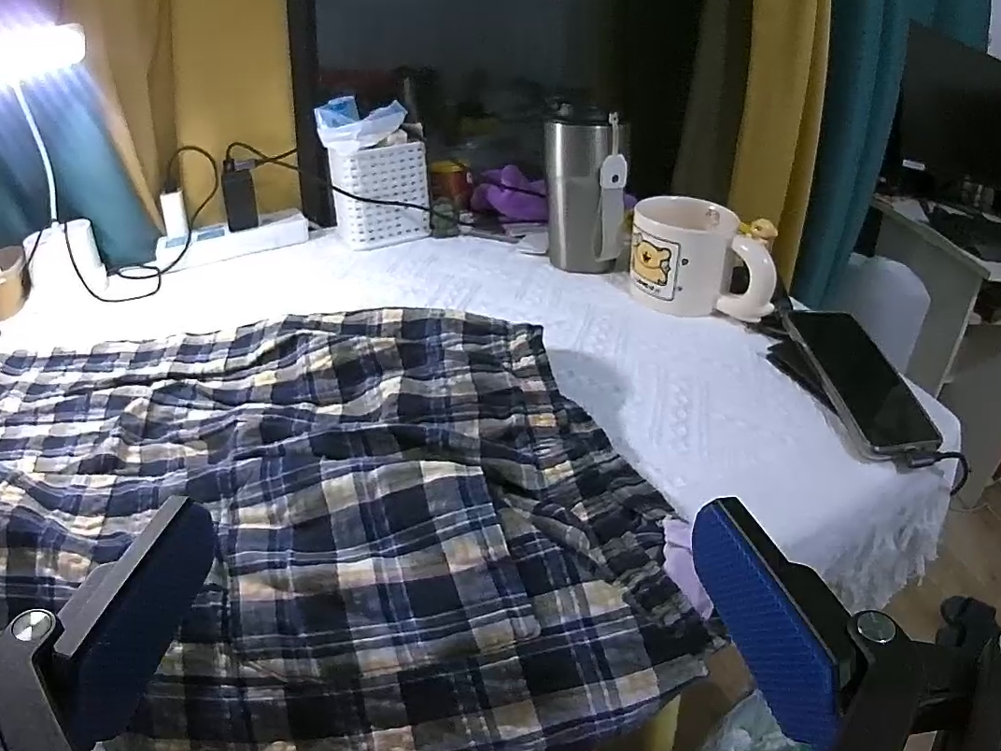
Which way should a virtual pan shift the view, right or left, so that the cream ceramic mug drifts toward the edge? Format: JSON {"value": "left"}
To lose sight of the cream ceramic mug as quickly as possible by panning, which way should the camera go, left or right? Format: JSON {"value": "left"}
